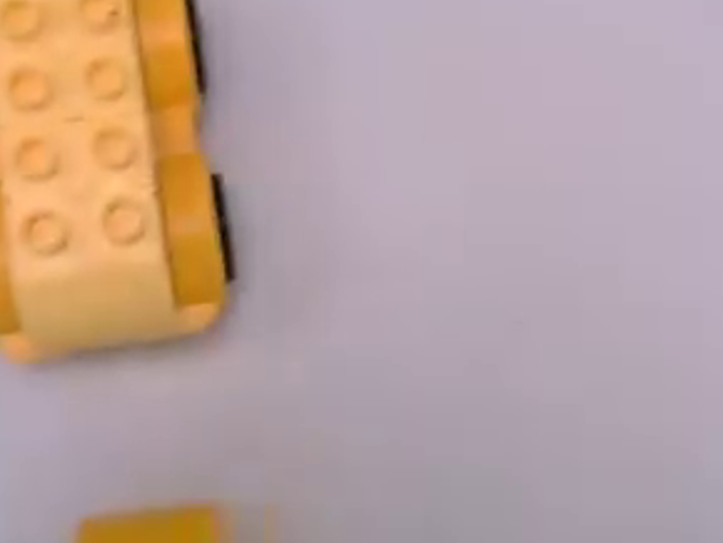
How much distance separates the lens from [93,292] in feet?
0.68

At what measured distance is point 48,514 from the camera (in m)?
0.23

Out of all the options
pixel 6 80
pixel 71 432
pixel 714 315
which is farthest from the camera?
pixel 714 315

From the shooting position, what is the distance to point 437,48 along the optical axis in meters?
0.26

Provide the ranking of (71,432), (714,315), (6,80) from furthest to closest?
(714,315)
(71,432)
(6,80)

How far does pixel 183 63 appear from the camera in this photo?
217mm

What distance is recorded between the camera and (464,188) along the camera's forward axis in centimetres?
25.4

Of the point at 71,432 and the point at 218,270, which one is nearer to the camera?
the point at 218,270

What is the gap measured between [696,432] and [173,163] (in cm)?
14.9

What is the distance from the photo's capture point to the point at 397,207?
25.2 cm

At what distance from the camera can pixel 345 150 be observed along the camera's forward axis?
25.2 centimetres

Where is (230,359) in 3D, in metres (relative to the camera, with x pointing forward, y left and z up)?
(0.243, 0.032, -0.021)

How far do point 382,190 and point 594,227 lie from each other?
0.187 ft

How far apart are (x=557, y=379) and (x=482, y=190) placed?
0.05m

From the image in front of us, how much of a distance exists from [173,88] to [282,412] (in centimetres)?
8.3

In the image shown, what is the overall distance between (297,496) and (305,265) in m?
0.06

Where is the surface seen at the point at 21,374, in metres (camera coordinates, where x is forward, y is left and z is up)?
(0.237, 0.081, -0.024)

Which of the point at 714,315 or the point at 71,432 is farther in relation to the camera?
the point at 714,315

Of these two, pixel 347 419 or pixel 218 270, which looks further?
pixel 347 419

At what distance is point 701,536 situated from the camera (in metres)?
0.25

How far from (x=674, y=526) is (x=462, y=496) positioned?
0.182 ft

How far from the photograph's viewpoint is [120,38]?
21.0cm

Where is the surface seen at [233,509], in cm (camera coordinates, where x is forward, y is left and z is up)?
(24.0, 3.0, -5.7)
